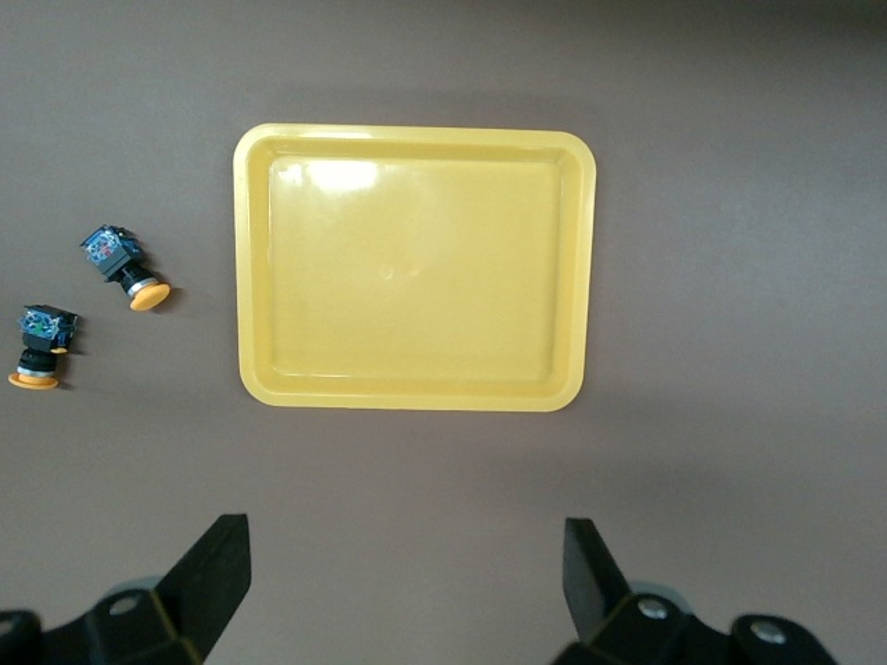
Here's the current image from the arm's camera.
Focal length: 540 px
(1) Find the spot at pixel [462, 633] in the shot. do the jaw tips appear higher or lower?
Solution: The jaw tips are higher in the shot.
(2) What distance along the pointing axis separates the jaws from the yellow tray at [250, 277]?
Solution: 14.0 inches in the pointing direction.
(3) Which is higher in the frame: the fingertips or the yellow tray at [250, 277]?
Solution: The yellow tray at [250, 277] is higher in the frame.
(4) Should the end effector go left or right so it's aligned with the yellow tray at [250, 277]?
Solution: From what I can see, left.
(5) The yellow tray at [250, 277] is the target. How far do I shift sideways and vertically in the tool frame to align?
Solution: Shift 6.8 inches left and 2.9 inches up.
